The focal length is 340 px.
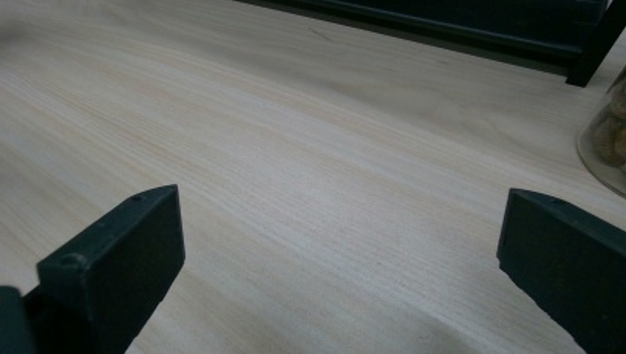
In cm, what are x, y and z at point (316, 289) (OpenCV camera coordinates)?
(0.1, 4.1, 12.2)

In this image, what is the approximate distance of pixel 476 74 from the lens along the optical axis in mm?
206

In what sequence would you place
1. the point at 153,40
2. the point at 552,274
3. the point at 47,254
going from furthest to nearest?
the point at 153,40 > the point at 47,254 > the point at 552,274

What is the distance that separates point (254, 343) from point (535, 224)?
89mm

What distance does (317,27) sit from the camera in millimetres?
260

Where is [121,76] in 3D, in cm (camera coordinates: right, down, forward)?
(-13.1, -6.9, 22.6)

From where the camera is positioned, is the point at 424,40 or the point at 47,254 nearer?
the point at 47,254

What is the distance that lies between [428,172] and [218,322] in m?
0.109

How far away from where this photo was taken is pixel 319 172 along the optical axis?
159 mm

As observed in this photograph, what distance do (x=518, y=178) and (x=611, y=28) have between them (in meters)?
0.097

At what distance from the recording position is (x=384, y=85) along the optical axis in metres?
0.204

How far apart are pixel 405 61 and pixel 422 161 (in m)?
0.092

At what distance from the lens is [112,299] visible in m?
0.058

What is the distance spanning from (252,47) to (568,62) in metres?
0.204

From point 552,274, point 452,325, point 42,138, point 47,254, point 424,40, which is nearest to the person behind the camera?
point 552,274

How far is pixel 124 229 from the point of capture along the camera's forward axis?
0.203ft

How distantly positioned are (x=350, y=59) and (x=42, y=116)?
0.196 meters

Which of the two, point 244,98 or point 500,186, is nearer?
point 500,186

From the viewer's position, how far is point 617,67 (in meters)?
0.204

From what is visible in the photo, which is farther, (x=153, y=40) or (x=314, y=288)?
(x=153, y=40)

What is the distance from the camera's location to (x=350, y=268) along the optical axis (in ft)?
0.415

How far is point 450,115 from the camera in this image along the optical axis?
18.3cm

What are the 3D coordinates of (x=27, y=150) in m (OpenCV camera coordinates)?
(-0.156, -0.014, 0.181)
